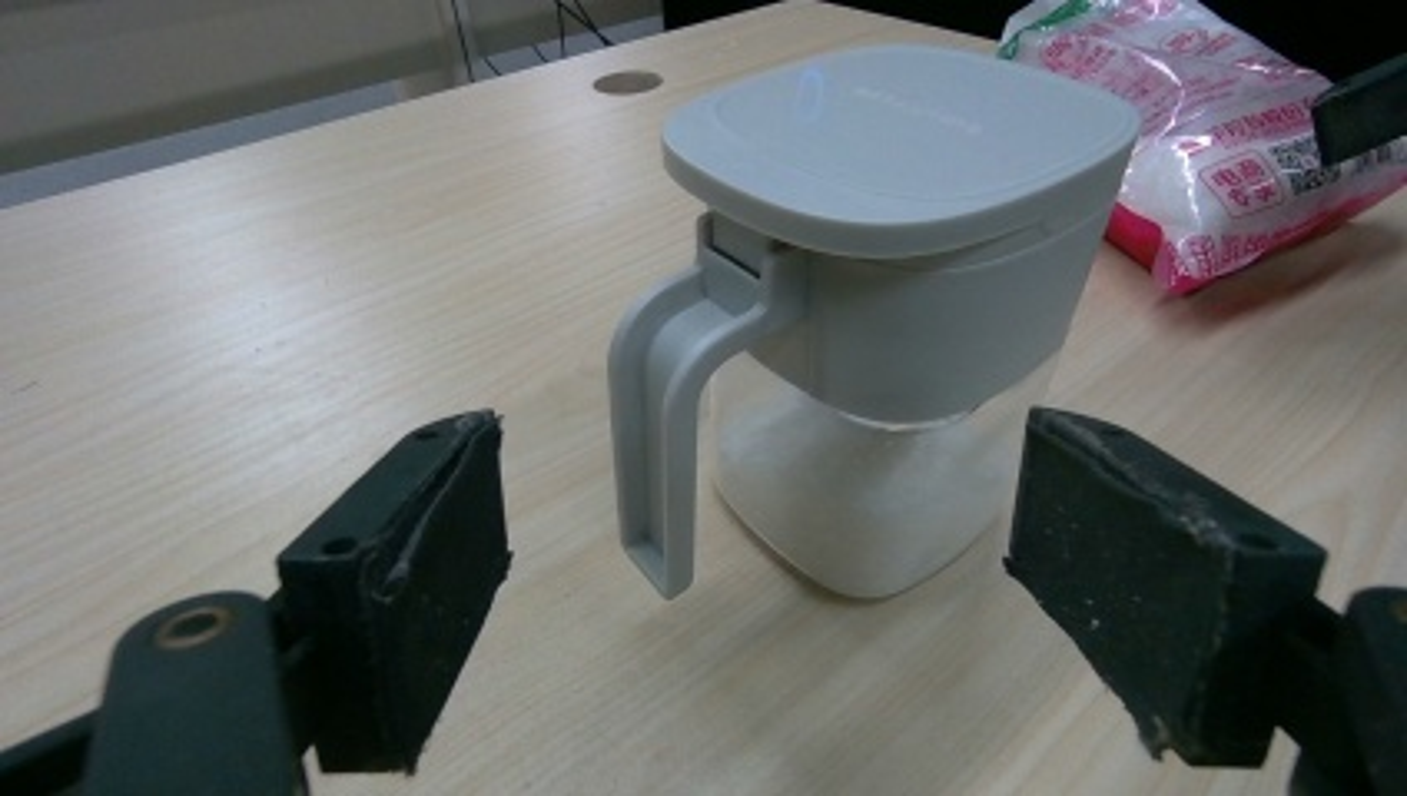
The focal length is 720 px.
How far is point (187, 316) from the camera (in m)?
0.306
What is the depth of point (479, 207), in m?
0.369
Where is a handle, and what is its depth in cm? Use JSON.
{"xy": [705, 313], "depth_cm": 13.9}
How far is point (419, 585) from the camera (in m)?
0.074
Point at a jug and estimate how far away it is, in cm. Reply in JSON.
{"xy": [900, 170], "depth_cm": 12.4}
